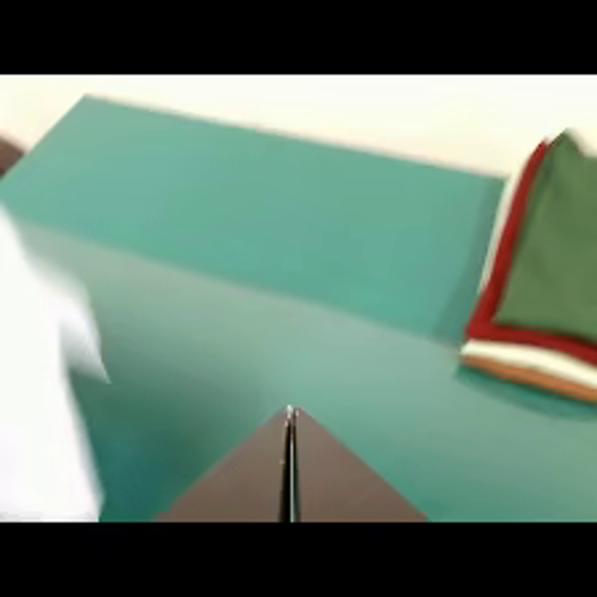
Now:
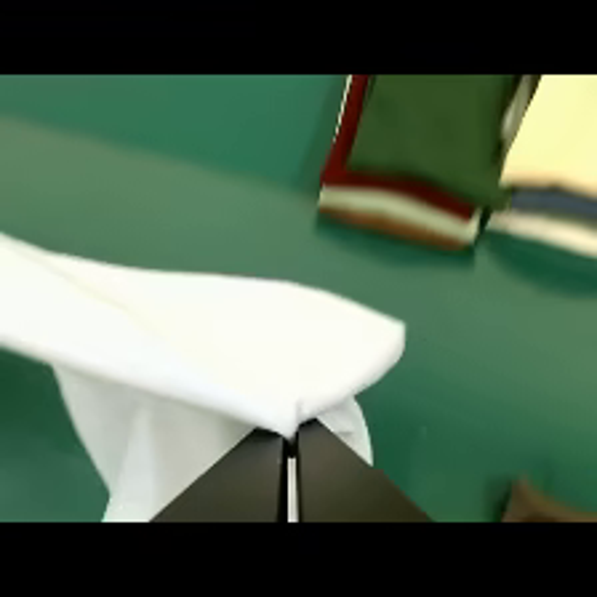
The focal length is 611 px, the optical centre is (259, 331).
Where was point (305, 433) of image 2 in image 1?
on the gripper
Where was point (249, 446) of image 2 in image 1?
on the gripper
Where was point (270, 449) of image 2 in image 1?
on the gripper
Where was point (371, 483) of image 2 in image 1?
on the gripper
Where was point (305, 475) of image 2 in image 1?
on the gripper
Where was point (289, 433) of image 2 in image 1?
moved
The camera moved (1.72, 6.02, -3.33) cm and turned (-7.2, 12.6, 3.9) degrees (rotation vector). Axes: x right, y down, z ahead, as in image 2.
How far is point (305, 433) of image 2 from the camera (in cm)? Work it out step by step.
Match in image 1: it moves with the camera, so can't triangulate
Depth by eye: about 14.5 cm
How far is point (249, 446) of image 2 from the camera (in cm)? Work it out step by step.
Match in image 1: it moves with the camera, so can't triangulate
Depth by eye: about 13.6 cm
